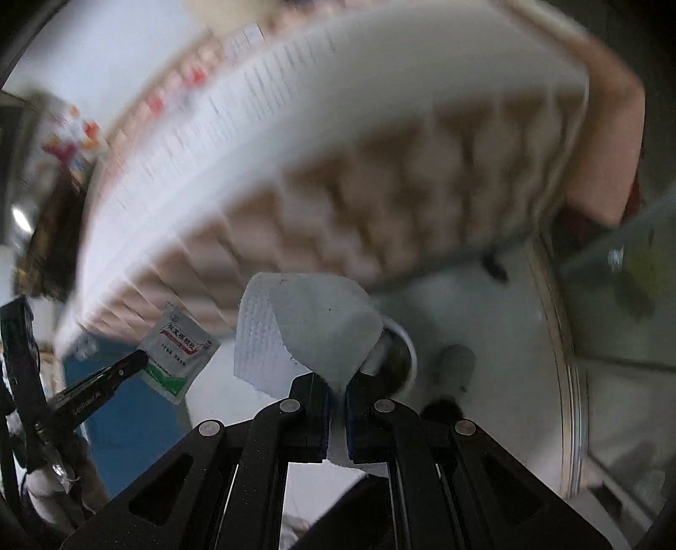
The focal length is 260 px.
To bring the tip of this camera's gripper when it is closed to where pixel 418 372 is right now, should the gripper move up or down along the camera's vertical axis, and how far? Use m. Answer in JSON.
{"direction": "down", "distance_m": 0.247}

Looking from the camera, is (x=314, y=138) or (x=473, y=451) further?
(x=314, y=138)

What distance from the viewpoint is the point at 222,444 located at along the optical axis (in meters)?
0.060

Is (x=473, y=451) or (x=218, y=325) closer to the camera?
(x=473, y=451)

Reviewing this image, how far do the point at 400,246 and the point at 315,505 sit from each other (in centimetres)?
112.1

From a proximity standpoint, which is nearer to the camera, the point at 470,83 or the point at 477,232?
the point at 470,83

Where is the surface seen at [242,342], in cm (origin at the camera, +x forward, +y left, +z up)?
(14.1, 5.4, -3.2)

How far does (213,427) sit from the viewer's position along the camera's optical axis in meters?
0.063

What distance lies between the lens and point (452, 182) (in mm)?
209

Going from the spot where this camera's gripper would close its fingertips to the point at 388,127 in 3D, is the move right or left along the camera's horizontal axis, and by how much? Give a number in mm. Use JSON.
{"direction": "right", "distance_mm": 34}

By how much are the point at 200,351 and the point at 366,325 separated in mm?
197

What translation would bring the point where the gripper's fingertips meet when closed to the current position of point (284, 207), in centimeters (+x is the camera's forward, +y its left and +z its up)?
(8.0, 4.4, 10.3)

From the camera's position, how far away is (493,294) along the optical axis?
0.758 m

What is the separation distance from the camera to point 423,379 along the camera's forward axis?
31.66 inches

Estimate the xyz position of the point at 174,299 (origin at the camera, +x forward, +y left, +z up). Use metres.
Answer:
(0.314, 0.226, -0.016)

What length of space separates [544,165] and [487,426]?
0.837 m

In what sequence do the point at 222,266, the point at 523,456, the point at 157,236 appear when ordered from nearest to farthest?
1. the point at 157,236
2. the point at 222,266
3. the point at 523,456

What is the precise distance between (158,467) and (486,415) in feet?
3.087

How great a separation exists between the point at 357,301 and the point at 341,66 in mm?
163

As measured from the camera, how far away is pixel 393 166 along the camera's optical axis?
0.604 feet

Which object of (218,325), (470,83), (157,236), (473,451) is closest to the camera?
(473,451)

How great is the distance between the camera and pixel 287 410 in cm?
7.4

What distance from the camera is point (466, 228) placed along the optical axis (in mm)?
299

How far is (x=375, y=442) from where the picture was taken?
6.6 centimetres

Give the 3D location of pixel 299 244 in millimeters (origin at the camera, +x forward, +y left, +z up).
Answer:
(267, 38, 45)

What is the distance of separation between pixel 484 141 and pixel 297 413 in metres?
0.222

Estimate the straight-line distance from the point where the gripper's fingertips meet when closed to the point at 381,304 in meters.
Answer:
0.779
